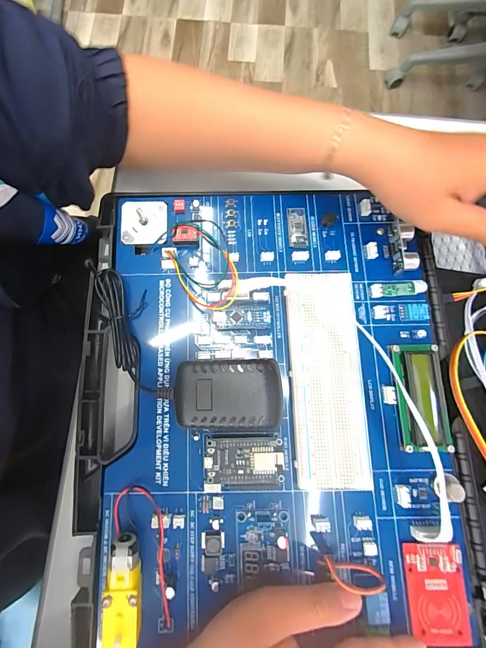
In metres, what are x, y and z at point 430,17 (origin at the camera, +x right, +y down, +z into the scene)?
(0.606, -1.013, 1.029)

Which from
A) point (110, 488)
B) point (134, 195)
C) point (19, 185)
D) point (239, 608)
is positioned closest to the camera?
point (19, 185)

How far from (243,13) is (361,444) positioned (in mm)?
1542

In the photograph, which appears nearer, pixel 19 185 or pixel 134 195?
pixel 19 185

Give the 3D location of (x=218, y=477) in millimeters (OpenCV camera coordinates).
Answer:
(-21, 111, 249)

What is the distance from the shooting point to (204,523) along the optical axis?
257 millimetres

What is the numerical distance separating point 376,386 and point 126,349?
0.675 feet

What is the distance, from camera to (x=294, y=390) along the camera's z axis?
269mm

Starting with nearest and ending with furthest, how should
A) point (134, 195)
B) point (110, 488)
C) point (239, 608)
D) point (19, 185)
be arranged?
point (19, 185) → point (239, 608) → point (110, 488) → point (134, 195)

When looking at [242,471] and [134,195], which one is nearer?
[242,471]

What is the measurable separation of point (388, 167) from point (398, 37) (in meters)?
1.32

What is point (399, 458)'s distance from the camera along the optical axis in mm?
276

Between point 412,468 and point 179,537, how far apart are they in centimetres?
18.5

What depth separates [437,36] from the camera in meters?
1.09

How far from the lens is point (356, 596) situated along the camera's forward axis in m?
0.24

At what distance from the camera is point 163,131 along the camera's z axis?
0.785 feet

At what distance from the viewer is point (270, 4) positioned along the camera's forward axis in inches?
44.89

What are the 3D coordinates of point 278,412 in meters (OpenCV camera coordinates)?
(0.022, 0.060, 0.238)

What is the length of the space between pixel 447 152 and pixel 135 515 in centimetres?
32.9

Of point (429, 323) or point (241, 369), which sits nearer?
point (241, 369)

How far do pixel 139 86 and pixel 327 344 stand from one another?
9.73 inches

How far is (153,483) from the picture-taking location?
10.07 inches

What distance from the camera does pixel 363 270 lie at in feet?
0.96
